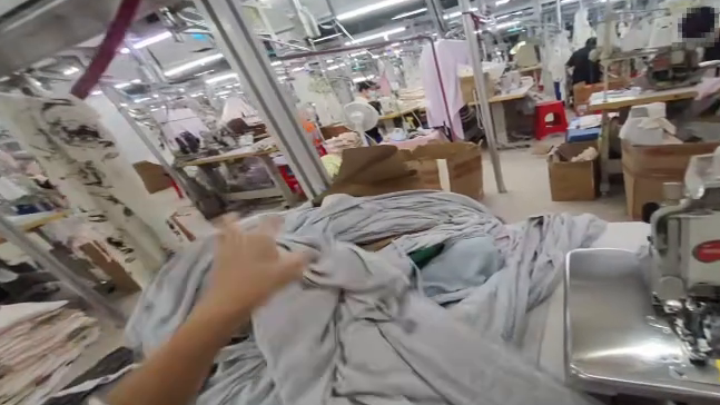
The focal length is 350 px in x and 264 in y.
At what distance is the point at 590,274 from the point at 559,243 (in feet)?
0.486

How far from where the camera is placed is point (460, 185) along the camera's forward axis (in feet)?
7.097

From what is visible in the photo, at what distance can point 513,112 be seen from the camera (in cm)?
354.6

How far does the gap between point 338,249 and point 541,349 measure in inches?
12.48

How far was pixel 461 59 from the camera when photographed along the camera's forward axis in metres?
2.888

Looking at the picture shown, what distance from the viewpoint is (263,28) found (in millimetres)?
2819

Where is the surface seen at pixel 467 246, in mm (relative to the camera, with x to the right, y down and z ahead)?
(190, 101, 580)

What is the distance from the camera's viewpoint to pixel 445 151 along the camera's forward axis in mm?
2065

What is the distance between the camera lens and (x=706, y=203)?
20.2 centimetres

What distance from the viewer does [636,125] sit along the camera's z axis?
1.385m

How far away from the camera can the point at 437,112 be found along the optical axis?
3321mm

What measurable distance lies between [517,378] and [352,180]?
1.936 ft

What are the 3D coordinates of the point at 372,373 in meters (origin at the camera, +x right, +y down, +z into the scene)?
(0.019, 0.262, 0.403)

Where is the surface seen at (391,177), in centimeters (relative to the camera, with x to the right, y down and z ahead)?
(8.3, -7.9, 81.8)

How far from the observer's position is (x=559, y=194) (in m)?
2.067
